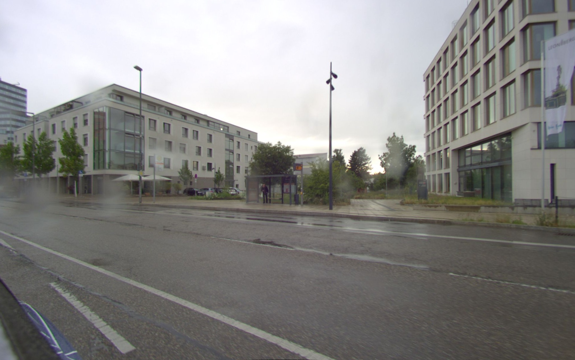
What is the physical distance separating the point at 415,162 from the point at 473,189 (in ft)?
31.1

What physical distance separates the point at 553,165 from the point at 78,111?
6170 centimetres

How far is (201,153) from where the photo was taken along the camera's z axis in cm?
6147

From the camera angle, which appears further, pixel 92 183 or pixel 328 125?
pixel 92 183

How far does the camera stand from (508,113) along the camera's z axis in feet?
80.9

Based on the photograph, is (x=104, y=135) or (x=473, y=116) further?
(x=104, y=135)

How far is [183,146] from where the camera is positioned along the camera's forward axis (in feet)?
185

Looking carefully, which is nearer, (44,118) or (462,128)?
(462,128)

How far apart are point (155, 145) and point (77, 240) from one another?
45296 millimetres

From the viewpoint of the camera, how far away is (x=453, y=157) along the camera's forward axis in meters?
38.1

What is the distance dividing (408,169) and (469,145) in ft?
29.6

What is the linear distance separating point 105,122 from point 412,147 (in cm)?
4339

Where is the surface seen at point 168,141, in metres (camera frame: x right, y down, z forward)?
(-20.35, -6.46, 53.05)

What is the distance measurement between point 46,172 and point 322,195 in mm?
43191

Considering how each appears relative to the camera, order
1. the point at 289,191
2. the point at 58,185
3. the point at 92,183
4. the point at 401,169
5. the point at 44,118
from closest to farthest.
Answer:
the point at 289,191 < the point at 401,169 < the point at 92,183 < the point at 58,185 < the point at 44,118

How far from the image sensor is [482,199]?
81.0 ft

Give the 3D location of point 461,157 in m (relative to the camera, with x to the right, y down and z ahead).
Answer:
(22.62, -2.59, 37.89)

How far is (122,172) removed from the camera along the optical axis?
4645 cm

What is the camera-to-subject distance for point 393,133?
42.8 m

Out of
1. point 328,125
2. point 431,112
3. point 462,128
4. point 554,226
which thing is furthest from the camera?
point 431,112

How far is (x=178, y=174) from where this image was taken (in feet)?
164

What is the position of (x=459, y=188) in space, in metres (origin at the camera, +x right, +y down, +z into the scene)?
(22.30, 1.16, 37.82)

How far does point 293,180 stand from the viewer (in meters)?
25.7
